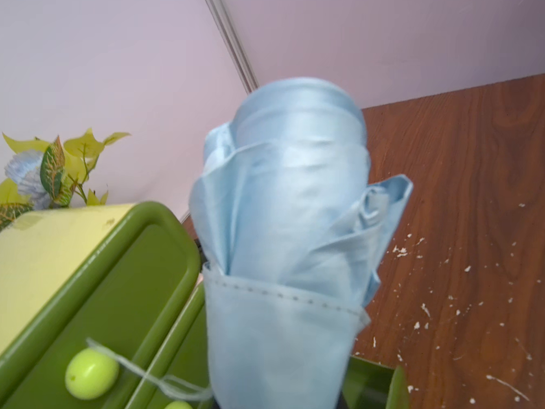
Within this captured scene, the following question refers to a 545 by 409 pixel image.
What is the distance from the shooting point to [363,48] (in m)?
0.595

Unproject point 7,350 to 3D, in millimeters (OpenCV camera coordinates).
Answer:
(-113, 58, 109)

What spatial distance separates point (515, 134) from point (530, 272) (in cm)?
21.9

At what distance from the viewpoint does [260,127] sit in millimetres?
73

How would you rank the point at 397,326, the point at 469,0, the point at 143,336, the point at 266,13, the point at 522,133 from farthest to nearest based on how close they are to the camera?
the point at 266,13 → the point at 469,0 → the point at 522,133 → the point at 397,326 → the point at 143,336

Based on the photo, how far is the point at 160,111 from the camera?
604 mm

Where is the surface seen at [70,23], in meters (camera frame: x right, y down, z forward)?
(-0.339, -0.282, 0.477)

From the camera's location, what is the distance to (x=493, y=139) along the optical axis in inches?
15.72

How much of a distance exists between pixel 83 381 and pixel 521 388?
293mm

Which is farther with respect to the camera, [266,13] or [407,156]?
[266,13]

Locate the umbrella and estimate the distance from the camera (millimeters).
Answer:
(288, 258), 62 millimeters

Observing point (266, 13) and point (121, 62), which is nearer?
point (121, 62)

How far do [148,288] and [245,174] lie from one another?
0.126 m

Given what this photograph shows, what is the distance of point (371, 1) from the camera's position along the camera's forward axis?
54.2 centimetres

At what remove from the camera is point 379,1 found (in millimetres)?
534

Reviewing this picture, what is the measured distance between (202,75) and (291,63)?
0.217 metres

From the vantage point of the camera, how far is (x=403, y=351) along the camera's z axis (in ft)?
0.817

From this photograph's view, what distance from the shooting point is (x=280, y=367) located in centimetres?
6.0
